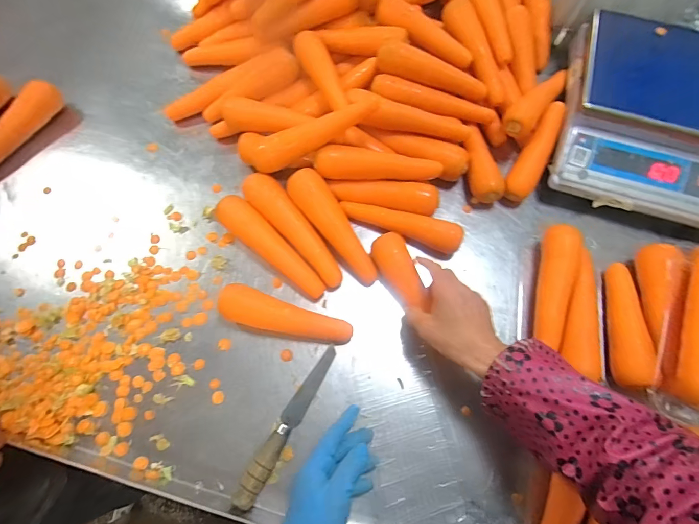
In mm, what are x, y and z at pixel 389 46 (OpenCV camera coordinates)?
(63, -336, 568)

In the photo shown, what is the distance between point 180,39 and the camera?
26.14 inches

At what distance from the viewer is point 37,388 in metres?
0.46

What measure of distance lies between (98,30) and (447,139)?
1082mm

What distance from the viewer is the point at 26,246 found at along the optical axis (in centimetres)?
54.1

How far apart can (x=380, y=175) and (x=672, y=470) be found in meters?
0.44

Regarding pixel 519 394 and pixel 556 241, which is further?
pixel 556 241

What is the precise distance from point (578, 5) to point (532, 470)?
0.73 meters

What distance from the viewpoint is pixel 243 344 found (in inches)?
19.40

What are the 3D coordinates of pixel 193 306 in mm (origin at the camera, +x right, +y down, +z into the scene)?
(-218, 62, 508)

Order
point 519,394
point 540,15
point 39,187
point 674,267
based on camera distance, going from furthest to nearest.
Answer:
point 540,15
point 39,187
point 674,267
point 519,394

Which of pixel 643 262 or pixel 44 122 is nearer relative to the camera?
pixel 643 262

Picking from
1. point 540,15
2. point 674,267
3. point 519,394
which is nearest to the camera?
point 519,394

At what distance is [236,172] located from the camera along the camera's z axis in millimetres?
586

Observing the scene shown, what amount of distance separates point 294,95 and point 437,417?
1.727ft

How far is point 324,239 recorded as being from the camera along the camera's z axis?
51.6 cm

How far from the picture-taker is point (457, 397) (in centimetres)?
47.3

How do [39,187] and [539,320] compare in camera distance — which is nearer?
[539,320]

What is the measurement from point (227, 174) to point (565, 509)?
2.054ft

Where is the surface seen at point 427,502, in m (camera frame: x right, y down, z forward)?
(0.092, 0.282, 0.427)

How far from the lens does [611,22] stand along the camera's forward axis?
1.891ft

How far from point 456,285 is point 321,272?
186 millimetres

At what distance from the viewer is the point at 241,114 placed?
57.2cm
